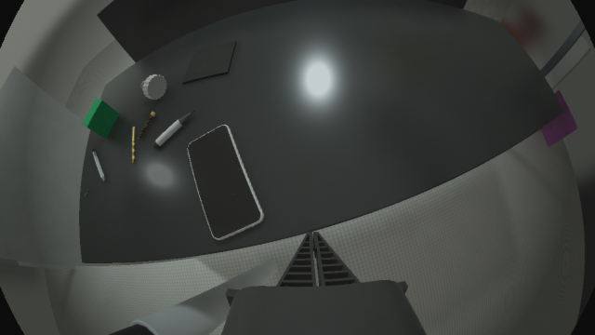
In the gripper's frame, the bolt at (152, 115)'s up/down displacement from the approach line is 4.7 inches up.
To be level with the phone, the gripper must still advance 3.1 inches.
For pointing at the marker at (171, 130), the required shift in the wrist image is up.
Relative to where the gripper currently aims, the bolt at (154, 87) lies 11.0 inches left and 6.9 inches up.
